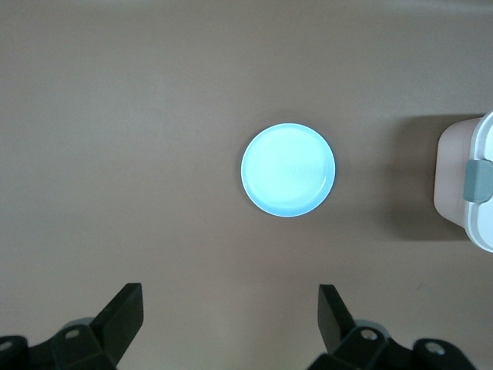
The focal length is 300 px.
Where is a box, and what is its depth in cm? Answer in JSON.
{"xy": [470, 181], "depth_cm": 45.8}
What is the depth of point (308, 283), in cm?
64.7
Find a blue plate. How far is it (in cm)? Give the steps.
Position in the image: (289, 170)
Opposite edges: (240, 170), (335, 170)
Apparent span = 335 - 240 = 95 px
True span ≈ 18.8 cm
Distance from the camera = focal length * true span / apparent span = 300 * 18.8 / 95 = 59.4 cm
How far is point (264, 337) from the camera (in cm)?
66.8
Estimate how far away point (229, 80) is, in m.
0.585
